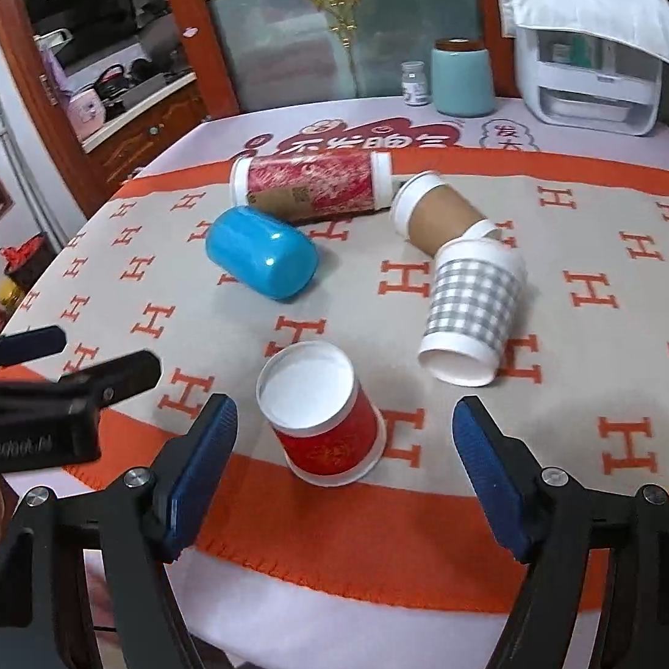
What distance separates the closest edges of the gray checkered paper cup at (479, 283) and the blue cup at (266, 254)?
Around 0.114 m.
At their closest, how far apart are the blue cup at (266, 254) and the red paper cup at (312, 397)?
Around 0.113 m.
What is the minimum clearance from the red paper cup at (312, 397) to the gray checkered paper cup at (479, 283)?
Around 0.047 m.
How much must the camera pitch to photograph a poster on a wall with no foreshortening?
Around 51 degrees.
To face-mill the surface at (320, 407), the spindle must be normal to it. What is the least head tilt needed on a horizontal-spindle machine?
Around 88 degrees.
